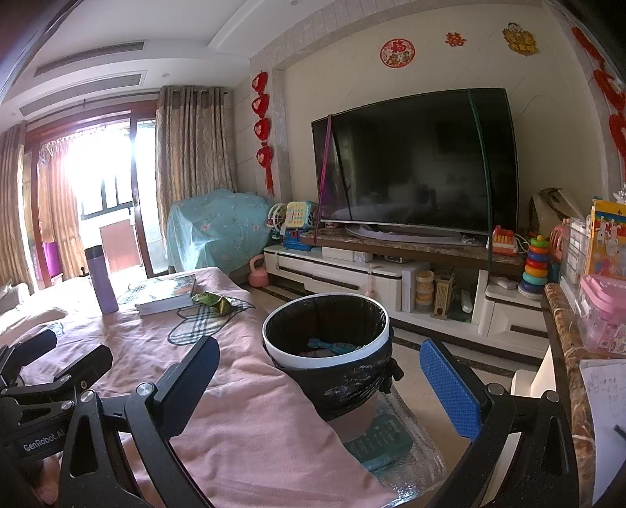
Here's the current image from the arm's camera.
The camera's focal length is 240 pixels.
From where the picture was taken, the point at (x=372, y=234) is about 1.28 metres away.
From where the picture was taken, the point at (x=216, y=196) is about 2.17 metres away.
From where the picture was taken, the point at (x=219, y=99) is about 2.19 metres away.
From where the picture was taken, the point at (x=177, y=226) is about 2.00 metres away.
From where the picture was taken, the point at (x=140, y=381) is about 0.26 metres away.
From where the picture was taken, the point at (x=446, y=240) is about 1.05 metres away.
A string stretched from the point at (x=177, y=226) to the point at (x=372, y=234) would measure 1.81 metres.
